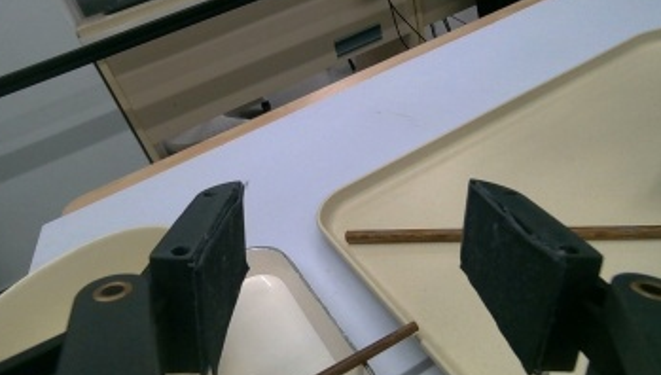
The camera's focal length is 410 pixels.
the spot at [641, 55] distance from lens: 37 centimeters
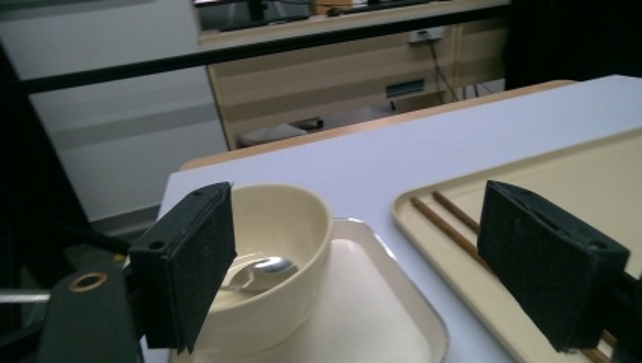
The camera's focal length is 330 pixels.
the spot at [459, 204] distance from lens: 31 centimeters
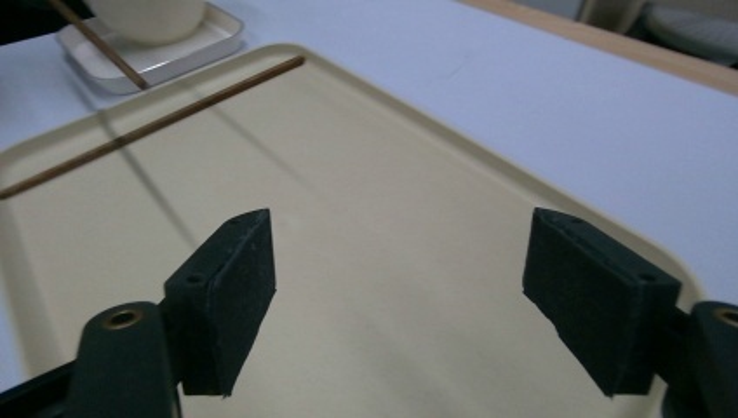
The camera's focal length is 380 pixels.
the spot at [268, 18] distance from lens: 43 centimeters
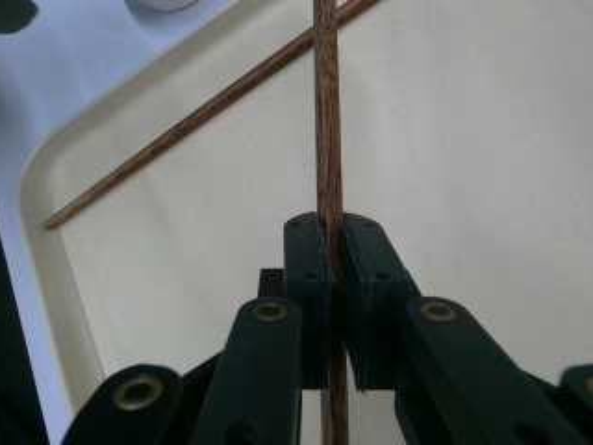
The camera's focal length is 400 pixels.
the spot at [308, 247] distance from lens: 8 centimeters
